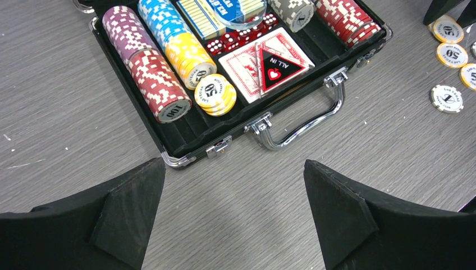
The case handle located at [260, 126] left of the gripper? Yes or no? no
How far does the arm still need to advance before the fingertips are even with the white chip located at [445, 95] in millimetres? 143 mm
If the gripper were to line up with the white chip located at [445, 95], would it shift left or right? right
